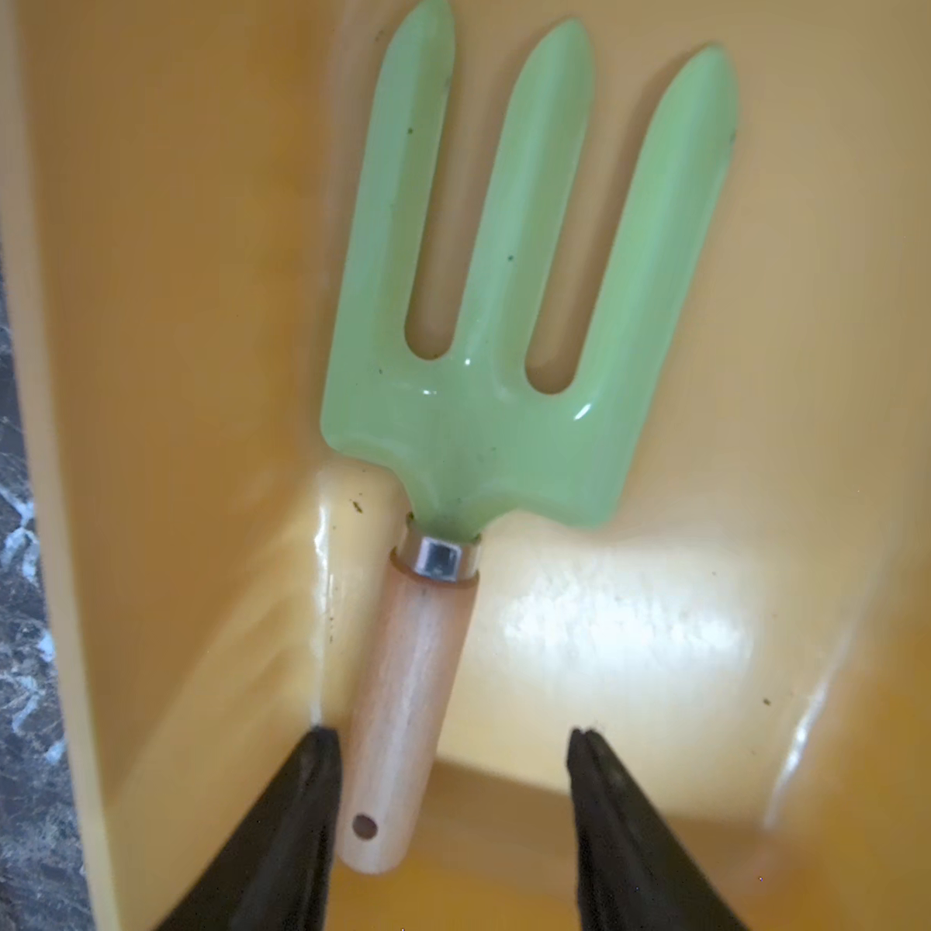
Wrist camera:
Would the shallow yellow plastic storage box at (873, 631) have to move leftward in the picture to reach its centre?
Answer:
yes
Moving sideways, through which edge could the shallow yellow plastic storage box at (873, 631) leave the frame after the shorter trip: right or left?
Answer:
right
